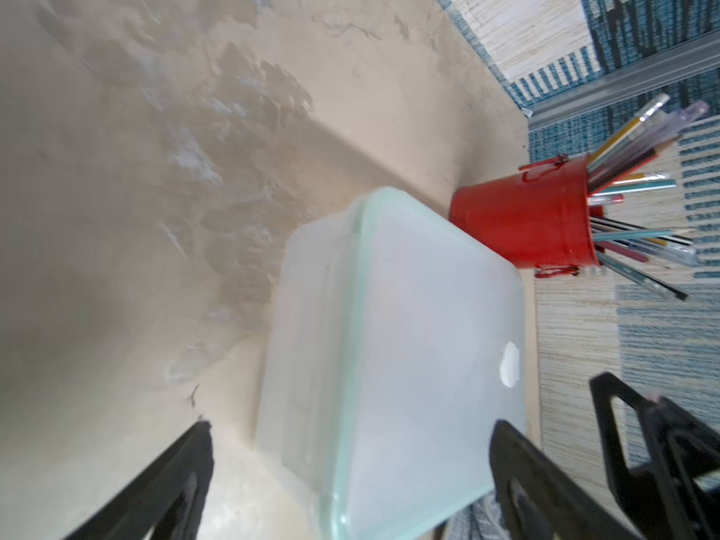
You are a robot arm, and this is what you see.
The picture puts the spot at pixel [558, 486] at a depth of 6.9 cm.
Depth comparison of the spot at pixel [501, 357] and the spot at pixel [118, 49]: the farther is the spot at pixel [501, 357].
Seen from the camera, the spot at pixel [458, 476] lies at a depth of 15.6 cm.
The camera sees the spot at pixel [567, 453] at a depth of 51.7 cm.
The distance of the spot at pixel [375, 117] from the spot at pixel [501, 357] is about 18.9 cm.
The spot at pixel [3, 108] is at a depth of 10.0 cm.
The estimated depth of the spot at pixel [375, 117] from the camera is 23.9 cm.
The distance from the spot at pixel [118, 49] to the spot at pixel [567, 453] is 70.2 cm.
